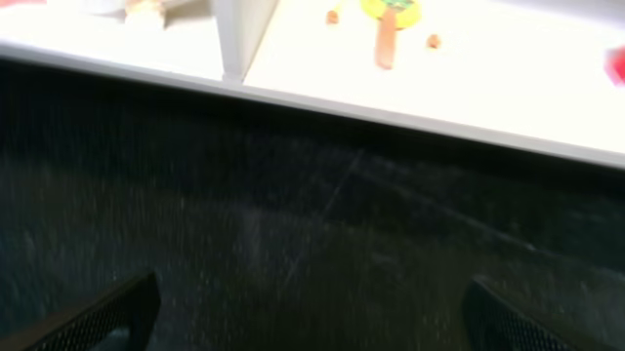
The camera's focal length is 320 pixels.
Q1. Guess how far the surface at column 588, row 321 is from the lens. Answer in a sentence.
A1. The image puts the surface at column 588, row 321 at a depth of 21.9 centimetres.

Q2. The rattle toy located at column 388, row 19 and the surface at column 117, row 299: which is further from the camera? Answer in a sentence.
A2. For the rattle toy located at column 388, row 19 versus the surface at column 117, row 299, the deeper object is the rattle toy located at column 388, row 19.

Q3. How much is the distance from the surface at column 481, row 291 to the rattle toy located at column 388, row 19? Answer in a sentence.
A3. Taking depth into account, the surface at column 481, row 291 and the rattle toy located at column 388, row 19 are 20.0 centimetres apart.

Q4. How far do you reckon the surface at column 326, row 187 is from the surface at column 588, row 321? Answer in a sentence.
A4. The straight-line distance between the surface at column 326, row 187 and the surface at column 588, row 321 is 20.4 centimetres.

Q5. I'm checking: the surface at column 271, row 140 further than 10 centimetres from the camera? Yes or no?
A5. Yes

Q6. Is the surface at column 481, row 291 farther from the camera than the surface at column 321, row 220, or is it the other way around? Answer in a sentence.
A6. Checking the surface at column 481, row 291 against the surface at column 321, row 220, the farther from the camera turns out to be the surface at column 321, row 220.

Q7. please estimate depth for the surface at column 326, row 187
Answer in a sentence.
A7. The surface at column 326, row 187 appears at a camera distance of 25.9 centimetres.

